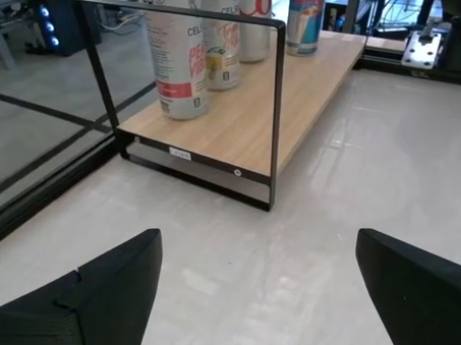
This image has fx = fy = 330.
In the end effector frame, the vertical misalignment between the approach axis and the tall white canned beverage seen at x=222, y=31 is ten centimetres up.
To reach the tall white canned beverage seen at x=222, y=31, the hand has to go left.
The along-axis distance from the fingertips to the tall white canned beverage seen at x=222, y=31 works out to thirty-three centimetres.
